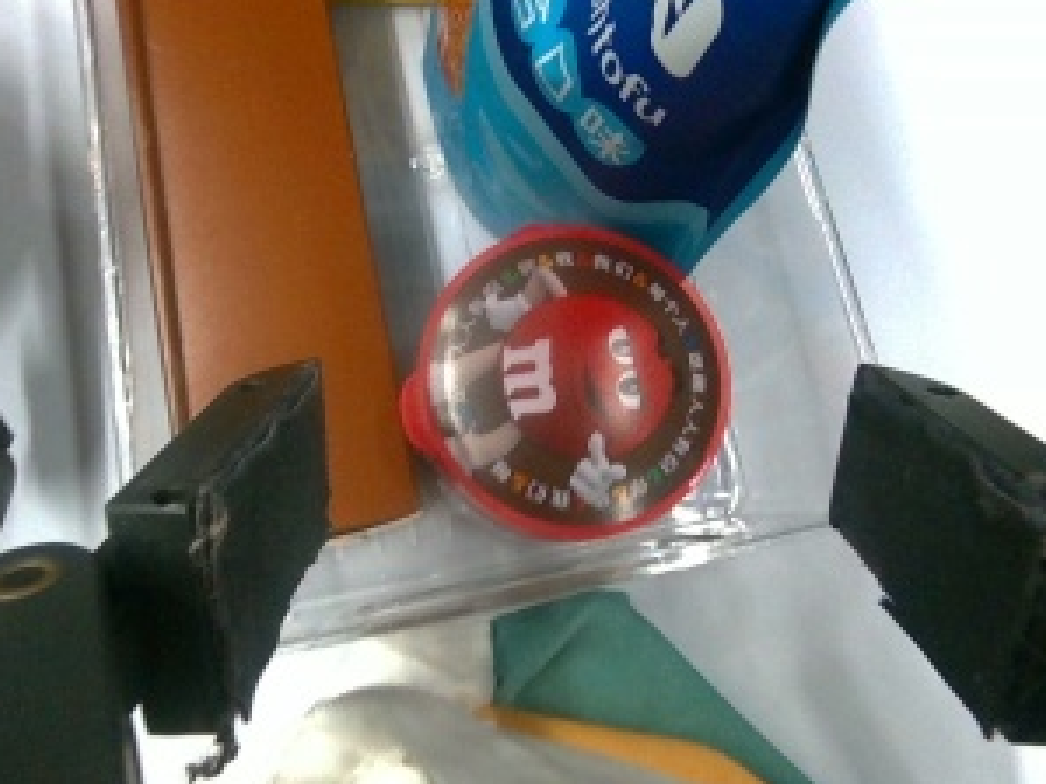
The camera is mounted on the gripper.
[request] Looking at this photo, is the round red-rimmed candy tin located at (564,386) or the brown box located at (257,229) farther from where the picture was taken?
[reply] The brown box, I'd say.
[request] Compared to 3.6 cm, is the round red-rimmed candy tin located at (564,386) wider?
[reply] yes
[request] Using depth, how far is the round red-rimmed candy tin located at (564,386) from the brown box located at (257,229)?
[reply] It's about 79 mm.
